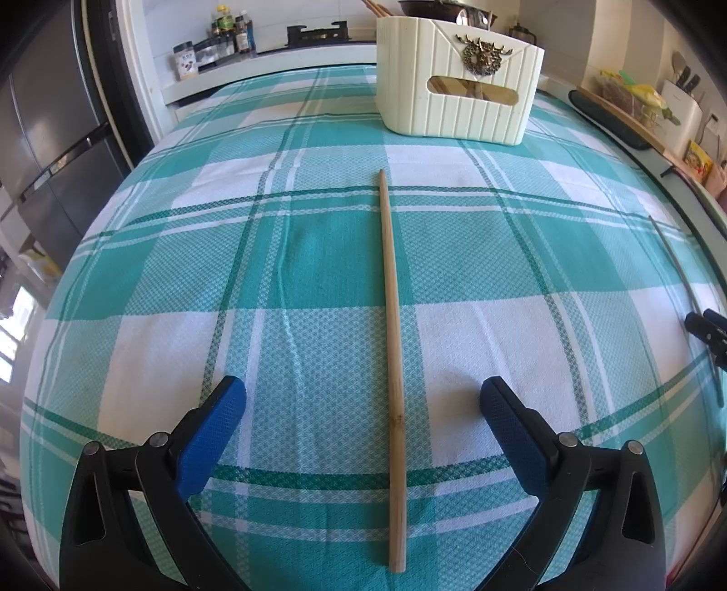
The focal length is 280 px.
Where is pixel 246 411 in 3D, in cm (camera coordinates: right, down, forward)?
(-4.9, 4.7, 10.6)

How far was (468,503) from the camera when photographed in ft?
0.272

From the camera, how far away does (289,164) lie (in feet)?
0.693

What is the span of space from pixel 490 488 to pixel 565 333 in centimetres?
8.9

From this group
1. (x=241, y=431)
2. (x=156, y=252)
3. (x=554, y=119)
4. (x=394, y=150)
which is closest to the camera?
(x=241, y=431)

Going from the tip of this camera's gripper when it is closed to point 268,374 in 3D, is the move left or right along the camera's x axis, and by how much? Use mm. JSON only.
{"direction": "left", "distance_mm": 40}

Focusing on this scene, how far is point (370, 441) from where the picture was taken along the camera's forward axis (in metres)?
0.100

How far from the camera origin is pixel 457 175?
7.82 inches

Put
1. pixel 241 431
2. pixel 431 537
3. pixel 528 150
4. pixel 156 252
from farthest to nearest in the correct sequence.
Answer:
pixel 528 150 > pixel 156 252 > pixel 241 431 > pixel 431 537

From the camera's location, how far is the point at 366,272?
146 millimetres

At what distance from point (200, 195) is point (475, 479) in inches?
10.28

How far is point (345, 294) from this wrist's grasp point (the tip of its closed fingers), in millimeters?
40

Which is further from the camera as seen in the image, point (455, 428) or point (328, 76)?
point (328, 76)

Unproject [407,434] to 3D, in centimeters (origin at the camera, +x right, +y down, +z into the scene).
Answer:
(1.8, 5.3, 10.1)

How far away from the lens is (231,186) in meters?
0.197

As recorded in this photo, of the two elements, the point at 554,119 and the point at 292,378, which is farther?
the point at 554,119

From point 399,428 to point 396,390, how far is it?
1.6cm

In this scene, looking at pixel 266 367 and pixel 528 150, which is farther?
pixel 528 150

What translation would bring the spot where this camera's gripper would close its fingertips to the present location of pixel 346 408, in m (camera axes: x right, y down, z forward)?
(-0.006, 0.009, -0.023)

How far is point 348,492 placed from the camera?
89 mm

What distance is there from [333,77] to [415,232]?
18.64 inches

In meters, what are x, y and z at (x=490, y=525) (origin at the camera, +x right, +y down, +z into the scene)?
(0.052, 0.089, 0.076)

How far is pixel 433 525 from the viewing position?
0.260 ft

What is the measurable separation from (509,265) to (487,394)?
0.272 ft

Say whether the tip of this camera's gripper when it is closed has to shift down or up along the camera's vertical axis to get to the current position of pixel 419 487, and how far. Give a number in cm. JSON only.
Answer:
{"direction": "down", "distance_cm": 3.7}

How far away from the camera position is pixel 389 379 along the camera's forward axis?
0.113 meters

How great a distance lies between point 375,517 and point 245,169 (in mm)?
259
